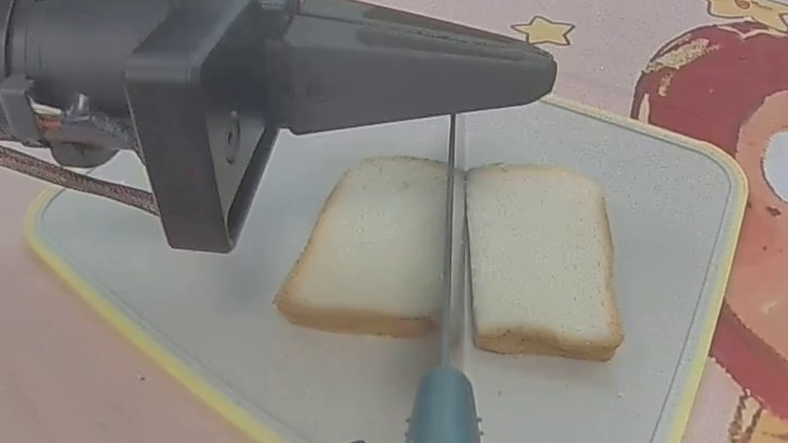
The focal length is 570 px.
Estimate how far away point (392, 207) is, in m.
0.197
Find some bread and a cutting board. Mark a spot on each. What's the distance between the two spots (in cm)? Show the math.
Bread: pixel (542, 229), depth ≈ 19.3 cm
Cutting board: pixel (200, 316), depth ≈ 17.5 cm
Offset in the image plane ≈ 11.7 cm
Depth offset = 19.3 - 17.5 = 1.8 cm
Straight-line distance = √(offset in the image plane² + depth offset²) = √(11.7² + 1.8²) = 11.8 cm
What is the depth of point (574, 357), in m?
0.164
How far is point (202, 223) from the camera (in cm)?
12.1
